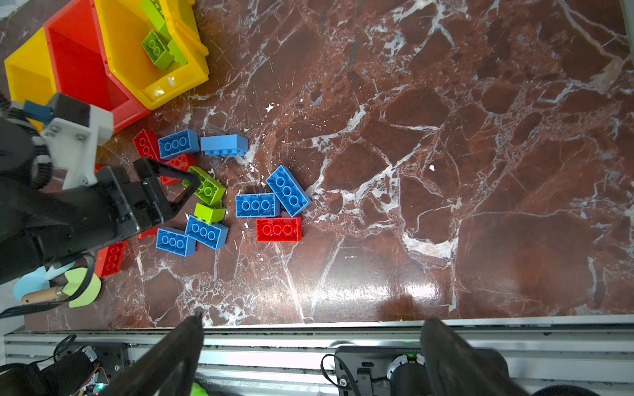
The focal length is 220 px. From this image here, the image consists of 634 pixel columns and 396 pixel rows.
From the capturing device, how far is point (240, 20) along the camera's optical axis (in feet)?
1.165

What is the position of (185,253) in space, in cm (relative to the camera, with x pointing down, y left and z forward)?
(8.2, 19.9, 36.2)

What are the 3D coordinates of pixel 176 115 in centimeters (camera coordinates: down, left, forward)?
(-13.8, 23.3, 39.3)

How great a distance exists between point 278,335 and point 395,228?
23.4cm

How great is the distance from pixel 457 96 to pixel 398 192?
12.8 centimetres

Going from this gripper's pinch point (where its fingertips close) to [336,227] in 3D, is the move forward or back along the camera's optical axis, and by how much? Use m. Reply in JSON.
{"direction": "forward", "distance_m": 0.221}

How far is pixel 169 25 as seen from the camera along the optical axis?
0.980ft

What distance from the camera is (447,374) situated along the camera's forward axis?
78mm

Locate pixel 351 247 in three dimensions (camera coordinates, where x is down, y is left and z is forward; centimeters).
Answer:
(6.2, -6.0, 30.9)

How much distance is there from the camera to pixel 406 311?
29.0 centimetres

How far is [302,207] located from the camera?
30.4 cm

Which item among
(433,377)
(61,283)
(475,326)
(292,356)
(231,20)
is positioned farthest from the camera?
(61,283)

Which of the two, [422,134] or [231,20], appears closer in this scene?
[422,134]

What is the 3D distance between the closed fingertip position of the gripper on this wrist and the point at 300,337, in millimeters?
280

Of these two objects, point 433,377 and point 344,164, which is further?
point 344,164

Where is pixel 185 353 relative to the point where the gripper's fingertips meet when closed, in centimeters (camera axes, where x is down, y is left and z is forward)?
(0.2, 4.4, -1.3)

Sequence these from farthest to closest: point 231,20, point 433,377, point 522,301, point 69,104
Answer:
point 231,20, point 522,301, point 69,104, point 433,377

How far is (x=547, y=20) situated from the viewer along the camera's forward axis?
0.247 metres

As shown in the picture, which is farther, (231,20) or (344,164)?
(231,20)

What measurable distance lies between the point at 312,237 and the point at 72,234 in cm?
25.0

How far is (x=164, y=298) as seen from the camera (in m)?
0.406

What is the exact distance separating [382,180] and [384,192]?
0.016 meters

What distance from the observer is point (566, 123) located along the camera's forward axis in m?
0.243

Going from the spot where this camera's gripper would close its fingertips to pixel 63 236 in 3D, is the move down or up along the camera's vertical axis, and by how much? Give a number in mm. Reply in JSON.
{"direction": "up", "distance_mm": 21}

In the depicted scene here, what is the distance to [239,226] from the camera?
36.0cm

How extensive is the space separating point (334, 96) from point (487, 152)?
0.201 meters

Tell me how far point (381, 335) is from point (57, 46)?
0.673 metres
